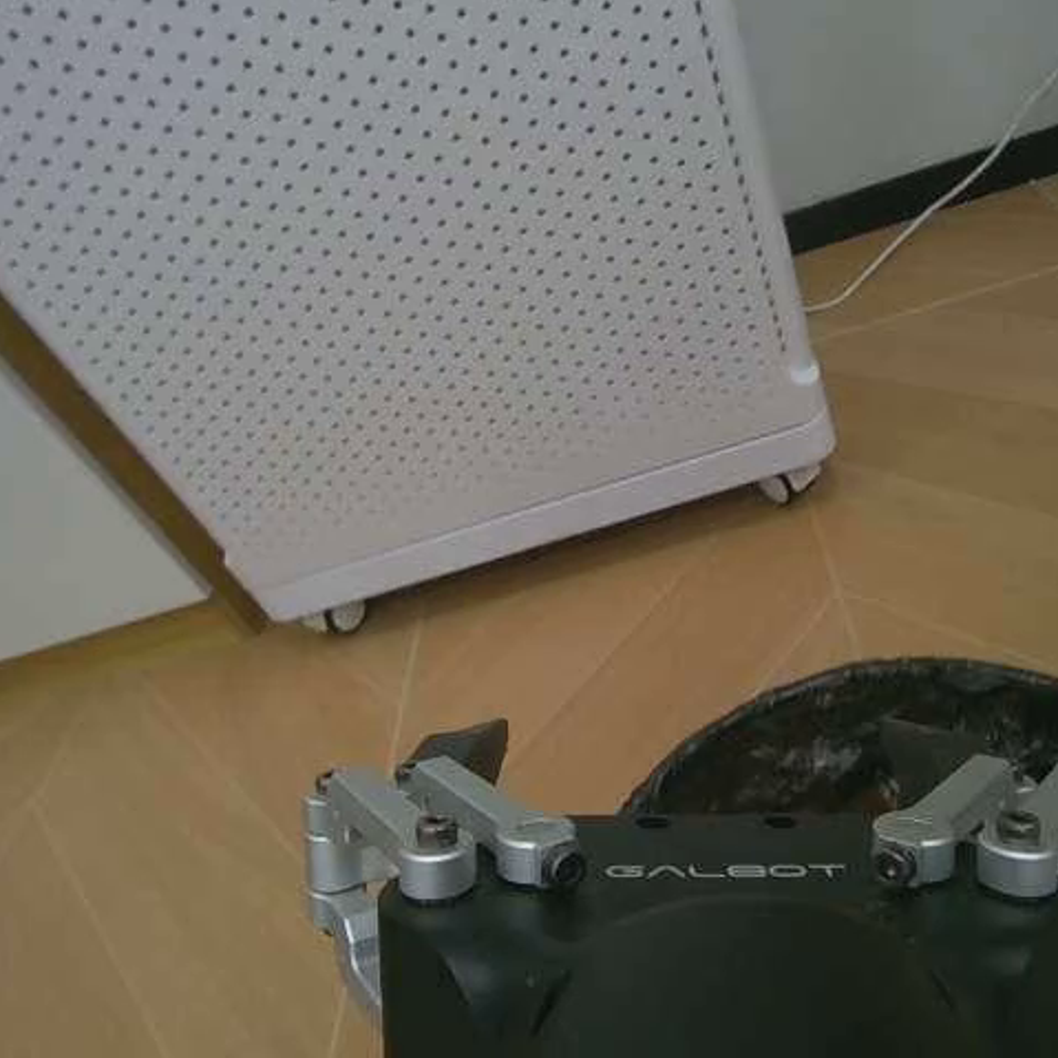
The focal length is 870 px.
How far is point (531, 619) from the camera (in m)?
0.802
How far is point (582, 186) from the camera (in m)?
0.589
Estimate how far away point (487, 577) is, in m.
0.867
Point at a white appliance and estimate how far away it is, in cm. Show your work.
Location: (420, 279)
Edge pixels: (41, 331), (760, 156)
Span in the image = √((760 - 41)² + (331 - 156)²) = 740 px
True span ≈ 53.1 cm
Depth = focal length × true span / span in the image = 870 × 53.1 / 740 = 62.4 cm
